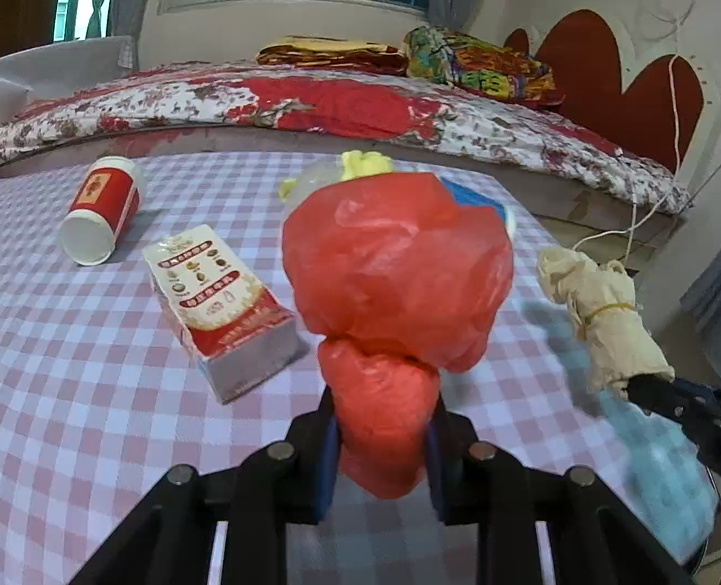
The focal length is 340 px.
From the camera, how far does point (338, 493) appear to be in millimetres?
127

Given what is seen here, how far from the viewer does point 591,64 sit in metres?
0.845

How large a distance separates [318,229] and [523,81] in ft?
4.755

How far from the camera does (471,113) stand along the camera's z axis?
0.498 meters

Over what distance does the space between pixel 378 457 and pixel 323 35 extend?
83.71 inches

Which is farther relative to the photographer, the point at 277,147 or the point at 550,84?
the point at 550,84

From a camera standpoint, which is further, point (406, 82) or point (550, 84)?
point (550, 84)

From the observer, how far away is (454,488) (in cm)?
6.6

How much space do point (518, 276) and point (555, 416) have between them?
0.456 feet

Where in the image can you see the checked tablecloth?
(60, 367)

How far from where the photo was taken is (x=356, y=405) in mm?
92

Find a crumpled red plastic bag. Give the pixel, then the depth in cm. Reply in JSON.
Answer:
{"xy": [397, 263], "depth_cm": 8.4}

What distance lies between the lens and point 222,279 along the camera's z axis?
174 millimetres

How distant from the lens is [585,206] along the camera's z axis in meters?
0.579

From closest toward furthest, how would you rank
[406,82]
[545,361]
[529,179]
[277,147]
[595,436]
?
[595,436] → [545,361] → [277,147] → [529,179] → [406,82]

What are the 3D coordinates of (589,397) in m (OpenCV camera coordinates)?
(0.149, 0.068, 0.175)

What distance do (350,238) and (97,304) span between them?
0.700 feet

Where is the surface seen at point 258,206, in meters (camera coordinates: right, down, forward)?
(-0.099, -0.084, 0.308)

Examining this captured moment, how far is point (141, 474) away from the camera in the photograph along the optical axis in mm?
115
